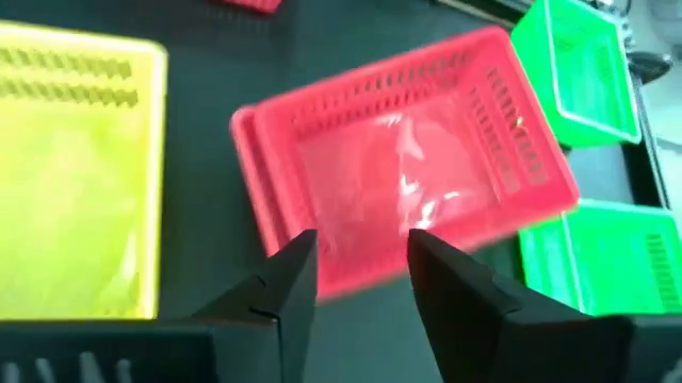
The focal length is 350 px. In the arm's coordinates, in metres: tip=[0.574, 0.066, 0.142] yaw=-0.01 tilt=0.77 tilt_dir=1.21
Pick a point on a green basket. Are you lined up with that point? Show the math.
Green basket: pixel (565, 36)
Going straight down, the gripper lands at: (291, 285)
Gap right in the image ≈ 0.287 m
Gap up in the image ≈ 0.275 m
Image right, in the arm's axes = (cos(yaw), sin(yaw)) = (cos(-0.01), sin(-0.01)) = (1.000, -0.010)
Image up, in the arm's axes = (-sin(yaw), cos(yaw)) = (0.010, 1.000)
Move = gap right * image right + gap up * image up = 0.287 * (1.000, -0.010) + 0.275 * (0.010, 1.000) = (0.290, 0.272) m
Goal = tip + move = (0.574, 0.066) + (0.290, 0.272) = (0.864, 0.338) m
Distance to move = sqrt(0.290^2 + 0.272^2) = 0.398 m
Lined up (within 0.02 m)? 0.398 >= 0.02, so no
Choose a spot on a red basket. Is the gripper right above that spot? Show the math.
Red basket: pixel (333, 169)
Going straight down, the gripper lands at: (291, 285)
Gap right in the image ≈ 0.020 m
Gap up in the image ≈ 0.077 m
Image right, in the arm's axes = (cos(yaw), sin(yaw)) = (cos(-0.01), sin(-0.01)) = (1.000, -0.010)
Image up, in the arm's axes = (-sin(yaw), cos(yaw)) = (0.010, 1.000)
Move = gap right * image right + gap up * image up = 0.020 * (1.000, -0.010) + 0.077 * (0.010, 1.000) = (0.021, 0.077) m
Goal = tip + move = (0.574, 0.066) + (0.021, 0.077) = (0.595, 0.143) m
Distance to move = sqrt(0.021^2 + 0.077^2) = 0.080 m
Lined up (within 0.02 m)? 0.080 >= 0.02, so no
